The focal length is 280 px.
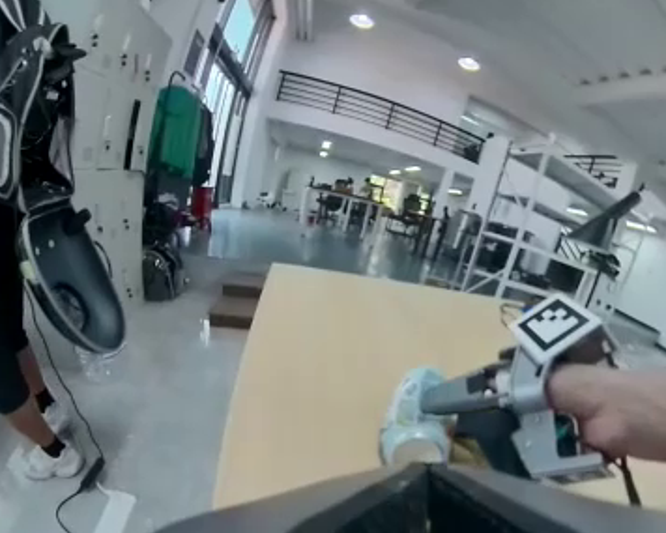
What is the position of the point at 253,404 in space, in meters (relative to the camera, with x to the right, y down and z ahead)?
(-0.092, 0.144, 0.288)

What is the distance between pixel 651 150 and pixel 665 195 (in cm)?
123.8

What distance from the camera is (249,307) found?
6.683 feet

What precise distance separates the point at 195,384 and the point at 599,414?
1.573 m

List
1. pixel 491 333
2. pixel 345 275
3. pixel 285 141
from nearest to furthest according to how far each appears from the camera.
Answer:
1. pixel 491 333
2. pixel 345 275
3. pixel 285 141

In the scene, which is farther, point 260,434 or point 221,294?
point 221,294

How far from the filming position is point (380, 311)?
61.7 cm

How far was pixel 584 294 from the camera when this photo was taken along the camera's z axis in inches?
105.25

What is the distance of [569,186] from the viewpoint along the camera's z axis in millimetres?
2258

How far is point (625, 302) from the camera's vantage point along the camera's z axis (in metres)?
3.788

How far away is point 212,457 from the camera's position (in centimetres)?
94.2

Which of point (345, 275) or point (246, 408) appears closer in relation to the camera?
point (246, 408)

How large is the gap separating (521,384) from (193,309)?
2.232 m

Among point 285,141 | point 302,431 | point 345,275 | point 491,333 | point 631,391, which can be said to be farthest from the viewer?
point 285,141

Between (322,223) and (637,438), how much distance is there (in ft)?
17.228

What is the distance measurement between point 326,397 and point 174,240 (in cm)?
265.3

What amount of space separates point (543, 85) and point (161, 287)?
3.697 m

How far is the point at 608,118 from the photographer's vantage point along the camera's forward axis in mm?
2028

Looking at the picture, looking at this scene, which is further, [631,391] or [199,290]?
[199,290]

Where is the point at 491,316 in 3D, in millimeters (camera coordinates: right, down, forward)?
(453, 136, 717)

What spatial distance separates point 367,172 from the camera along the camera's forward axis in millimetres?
5422

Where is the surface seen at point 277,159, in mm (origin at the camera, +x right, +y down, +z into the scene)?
(-1071, -1997, 5507)

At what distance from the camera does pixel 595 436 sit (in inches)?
4.42
